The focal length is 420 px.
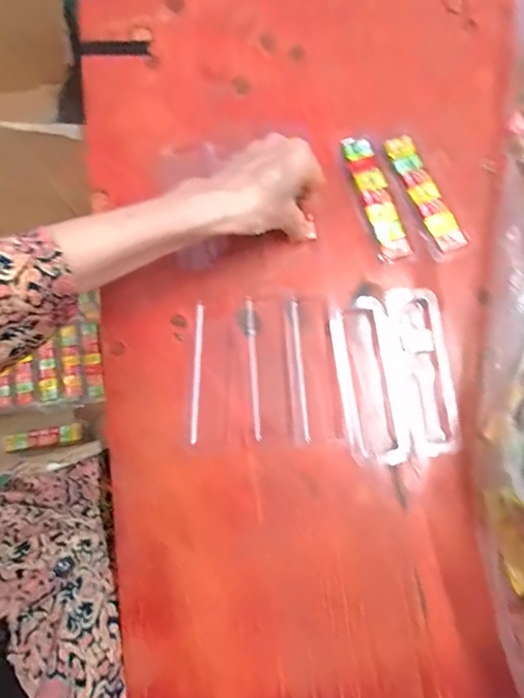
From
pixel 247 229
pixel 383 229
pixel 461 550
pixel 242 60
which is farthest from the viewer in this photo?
pixel 242 60

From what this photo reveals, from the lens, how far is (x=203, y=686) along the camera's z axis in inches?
12.14

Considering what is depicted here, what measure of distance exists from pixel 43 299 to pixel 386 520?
302mm

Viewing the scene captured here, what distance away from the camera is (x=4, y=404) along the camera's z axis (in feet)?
2.214

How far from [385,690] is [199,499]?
0.203 metres

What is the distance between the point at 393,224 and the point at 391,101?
133 millimetres

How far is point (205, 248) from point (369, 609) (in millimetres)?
328

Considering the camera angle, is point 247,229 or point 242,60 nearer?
point 247,229

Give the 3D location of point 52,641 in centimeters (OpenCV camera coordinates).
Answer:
(-15.1, 21.0, 30.0)

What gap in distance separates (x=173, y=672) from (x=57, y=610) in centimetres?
9.9

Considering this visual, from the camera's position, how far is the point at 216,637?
1.031 ft

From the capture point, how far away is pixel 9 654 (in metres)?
0.284

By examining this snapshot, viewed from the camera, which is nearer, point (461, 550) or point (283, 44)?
point (461, 550)

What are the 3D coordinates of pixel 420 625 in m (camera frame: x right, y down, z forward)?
(0.124, 0.217, 0.328)

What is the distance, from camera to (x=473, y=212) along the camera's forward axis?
15.22 inches

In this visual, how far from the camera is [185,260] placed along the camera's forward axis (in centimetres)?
37.8

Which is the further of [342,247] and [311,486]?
[342,247]

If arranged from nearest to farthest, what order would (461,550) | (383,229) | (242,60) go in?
(461,550) → (383,229) → (242,60)

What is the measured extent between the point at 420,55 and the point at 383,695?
0.572 metres

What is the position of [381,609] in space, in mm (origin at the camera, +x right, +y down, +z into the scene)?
(94, 204, 328)

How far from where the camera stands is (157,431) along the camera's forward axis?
1.118 feet

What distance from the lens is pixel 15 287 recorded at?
0.249m

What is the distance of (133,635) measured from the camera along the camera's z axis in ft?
1.040
